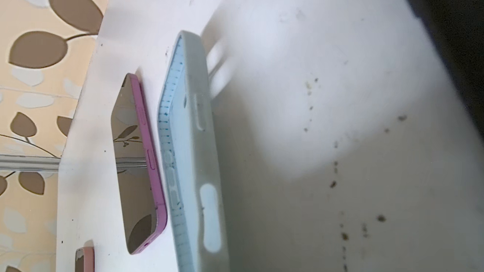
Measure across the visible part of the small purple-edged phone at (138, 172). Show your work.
Actual size ≈ 14.9 cm
Endpoints: (125, 76), (148, 243)
Apparent size = √((148 - 125)² + (243 - 76)²) = 169 px
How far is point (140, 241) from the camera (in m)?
0.197
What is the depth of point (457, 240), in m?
0.060
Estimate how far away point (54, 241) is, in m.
0.730
